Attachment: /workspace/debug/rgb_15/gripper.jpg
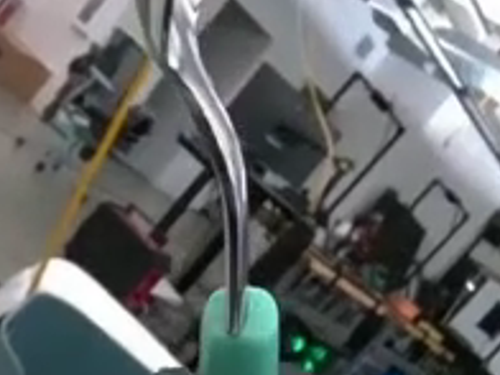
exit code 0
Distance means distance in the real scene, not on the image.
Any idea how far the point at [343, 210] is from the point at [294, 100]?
~0.82m
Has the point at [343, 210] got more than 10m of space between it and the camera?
Nope
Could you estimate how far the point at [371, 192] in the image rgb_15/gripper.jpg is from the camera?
~4.95m
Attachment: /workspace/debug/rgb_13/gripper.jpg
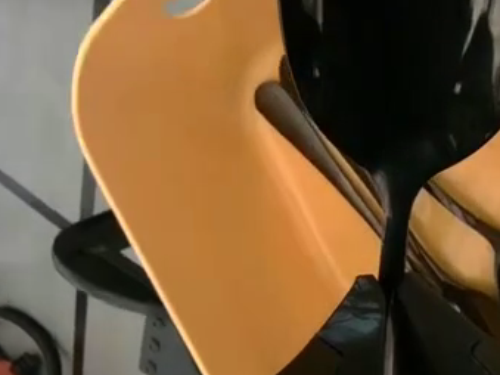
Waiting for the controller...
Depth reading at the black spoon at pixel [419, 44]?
~0.08m
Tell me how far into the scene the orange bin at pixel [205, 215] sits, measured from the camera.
~0.20m
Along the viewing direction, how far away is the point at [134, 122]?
~0.19m
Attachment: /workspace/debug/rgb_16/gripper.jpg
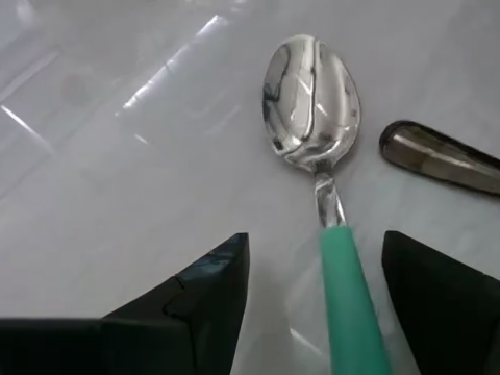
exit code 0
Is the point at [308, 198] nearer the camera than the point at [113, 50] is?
Yep
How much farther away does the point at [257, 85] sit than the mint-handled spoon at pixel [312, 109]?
~0.03m
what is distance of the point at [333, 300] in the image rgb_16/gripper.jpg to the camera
~0.09m
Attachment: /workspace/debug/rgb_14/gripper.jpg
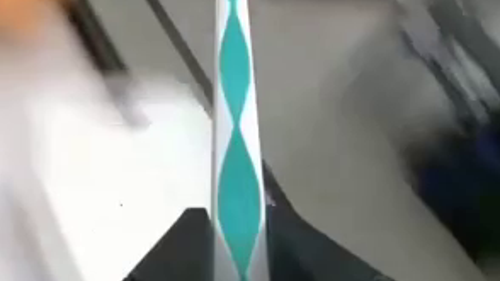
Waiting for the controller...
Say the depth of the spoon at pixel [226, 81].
~0.11m
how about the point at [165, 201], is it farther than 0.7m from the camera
Nope
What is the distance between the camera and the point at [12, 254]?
~0.34m
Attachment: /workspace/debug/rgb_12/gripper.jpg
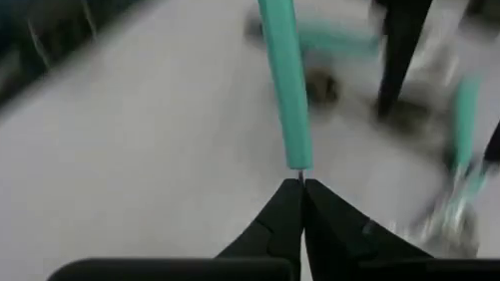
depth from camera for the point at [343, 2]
~0.33m
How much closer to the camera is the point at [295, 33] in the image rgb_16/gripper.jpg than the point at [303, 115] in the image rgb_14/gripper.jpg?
2.17m
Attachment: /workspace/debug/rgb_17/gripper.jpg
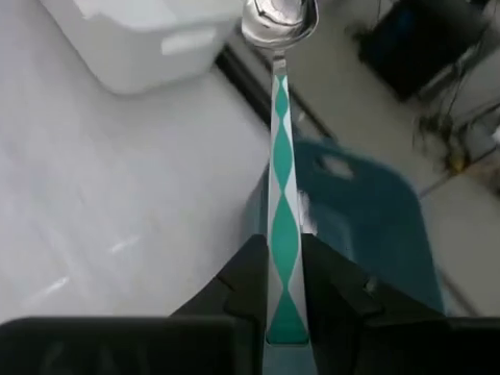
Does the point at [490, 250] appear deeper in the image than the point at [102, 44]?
Yep
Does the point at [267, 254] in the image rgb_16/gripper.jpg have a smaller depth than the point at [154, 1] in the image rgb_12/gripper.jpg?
Yep
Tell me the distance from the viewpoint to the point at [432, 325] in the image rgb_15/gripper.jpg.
~4.80m
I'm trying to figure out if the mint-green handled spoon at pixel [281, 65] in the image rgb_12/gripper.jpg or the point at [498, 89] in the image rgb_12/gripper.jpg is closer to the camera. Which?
The mint-green handled spoon at pixel [281, 65] in the image rgb_12/gripper.jpg
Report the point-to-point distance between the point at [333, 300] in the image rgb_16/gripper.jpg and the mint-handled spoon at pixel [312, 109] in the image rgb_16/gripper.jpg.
~0.07m
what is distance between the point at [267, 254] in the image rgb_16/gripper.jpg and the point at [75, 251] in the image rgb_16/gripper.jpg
~0.07m
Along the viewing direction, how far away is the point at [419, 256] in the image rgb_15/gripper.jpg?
~4.86m
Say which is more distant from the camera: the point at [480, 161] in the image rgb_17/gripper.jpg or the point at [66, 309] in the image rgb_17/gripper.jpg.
The point at [480, 161] in the image rgb_17/gripper.jpg
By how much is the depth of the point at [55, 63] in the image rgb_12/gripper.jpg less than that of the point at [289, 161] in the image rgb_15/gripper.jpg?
4.18m
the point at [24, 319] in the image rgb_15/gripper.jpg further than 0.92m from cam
Nope
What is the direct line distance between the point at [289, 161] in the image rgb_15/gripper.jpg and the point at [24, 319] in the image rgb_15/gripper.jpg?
~3.93m
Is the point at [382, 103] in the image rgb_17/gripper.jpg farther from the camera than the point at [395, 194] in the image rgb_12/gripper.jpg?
Yep
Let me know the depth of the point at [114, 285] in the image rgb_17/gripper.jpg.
~0.22m
